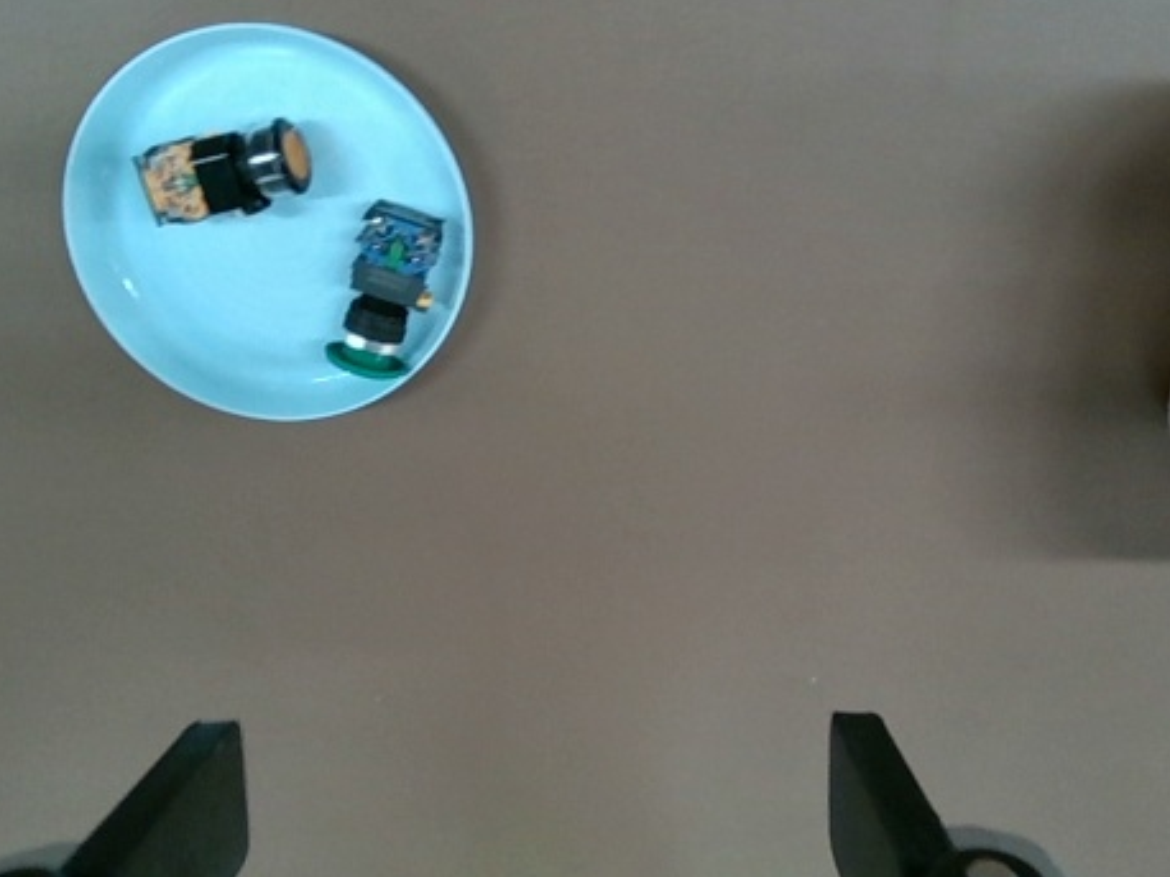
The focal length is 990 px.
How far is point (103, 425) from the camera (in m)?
0.502
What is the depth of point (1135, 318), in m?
0.498
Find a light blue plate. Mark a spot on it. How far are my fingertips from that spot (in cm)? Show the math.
Where the fingertips would meet: at (543, 736), depth: about 16.4 cm
Light blue plate: at (226, 305), depth: about 48.2 cm
Ahead = object depth - fingertip depth = 48.2 - 16.4 = 31.8 cm
Right of the fingertips: about -17.5 cm
Down from the fingertips: about -9.0 cm
Distance = sqrt(ahead^2 + right^2 + down^2) = sqrt(31.8^2 + (-17.5)^2 + (-9.0)^2) = 37.4 cm
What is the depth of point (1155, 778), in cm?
59.3
